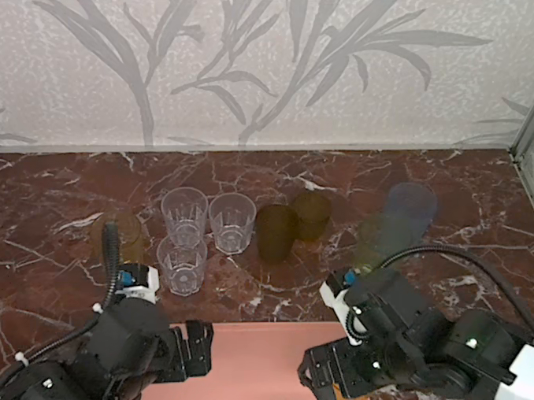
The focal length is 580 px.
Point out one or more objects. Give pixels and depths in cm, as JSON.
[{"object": "blue frosted plastic cup", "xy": [409, 209], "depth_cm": 100.7}]
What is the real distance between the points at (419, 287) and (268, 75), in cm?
49.3
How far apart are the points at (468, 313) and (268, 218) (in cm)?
49.5
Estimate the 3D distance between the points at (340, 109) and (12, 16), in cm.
66.5
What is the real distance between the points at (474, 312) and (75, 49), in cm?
84.9
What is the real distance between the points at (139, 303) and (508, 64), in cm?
91.1
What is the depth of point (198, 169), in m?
1.218
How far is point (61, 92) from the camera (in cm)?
117.1
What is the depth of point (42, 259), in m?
1.066
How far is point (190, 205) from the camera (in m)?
1.101
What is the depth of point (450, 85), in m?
1.172
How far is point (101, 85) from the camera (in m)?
1.163
